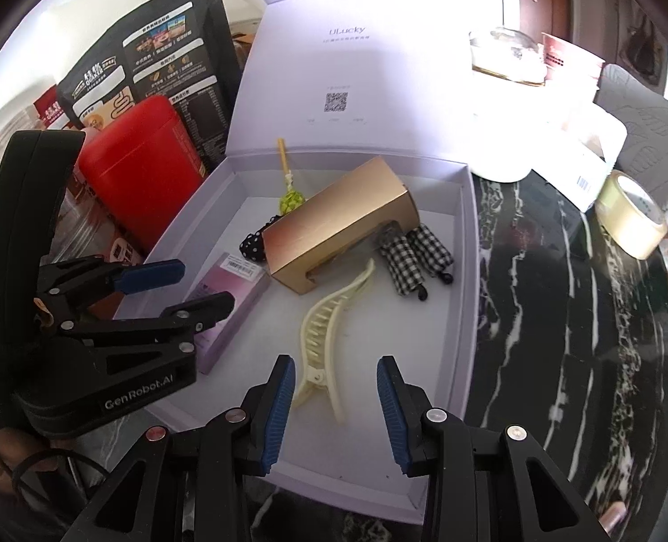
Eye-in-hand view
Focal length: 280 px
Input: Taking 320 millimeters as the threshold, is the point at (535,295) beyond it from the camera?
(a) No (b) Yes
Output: a
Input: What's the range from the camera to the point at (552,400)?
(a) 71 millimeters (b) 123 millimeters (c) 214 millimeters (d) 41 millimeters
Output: b
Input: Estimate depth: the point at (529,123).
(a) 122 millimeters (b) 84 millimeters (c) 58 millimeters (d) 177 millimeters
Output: d
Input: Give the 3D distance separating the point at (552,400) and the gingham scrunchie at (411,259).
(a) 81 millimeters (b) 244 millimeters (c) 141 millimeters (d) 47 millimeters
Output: c
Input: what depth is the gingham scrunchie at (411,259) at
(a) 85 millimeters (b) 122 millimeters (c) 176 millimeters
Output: c
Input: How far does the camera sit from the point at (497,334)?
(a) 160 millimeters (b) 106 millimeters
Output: a
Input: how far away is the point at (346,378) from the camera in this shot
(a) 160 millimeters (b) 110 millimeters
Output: a
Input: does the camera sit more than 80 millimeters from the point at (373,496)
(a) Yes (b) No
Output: a
